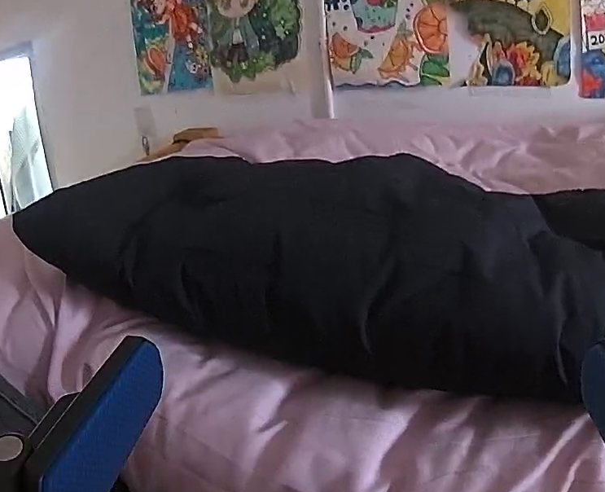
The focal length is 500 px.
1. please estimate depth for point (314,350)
0.276 metres.
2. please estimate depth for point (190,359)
0.318 metres.
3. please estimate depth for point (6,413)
0.287 metres.
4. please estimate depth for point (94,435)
0.084 metres.
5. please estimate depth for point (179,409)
0.290 metres.
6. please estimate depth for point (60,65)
1.395 metres.
